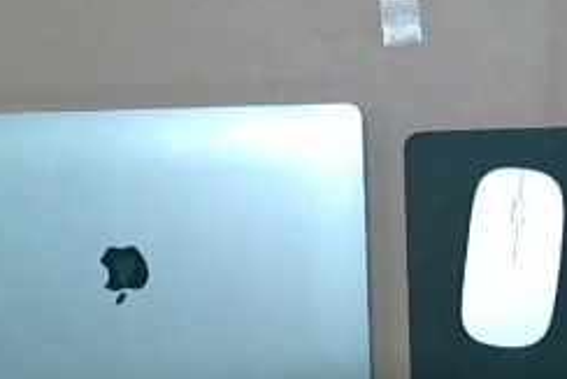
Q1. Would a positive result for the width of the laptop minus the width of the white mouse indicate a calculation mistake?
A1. no

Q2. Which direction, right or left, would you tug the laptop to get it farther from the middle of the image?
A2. left

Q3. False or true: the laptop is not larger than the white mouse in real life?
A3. false

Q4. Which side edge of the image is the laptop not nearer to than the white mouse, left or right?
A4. right

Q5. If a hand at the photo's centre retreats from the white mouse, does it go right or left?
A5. left

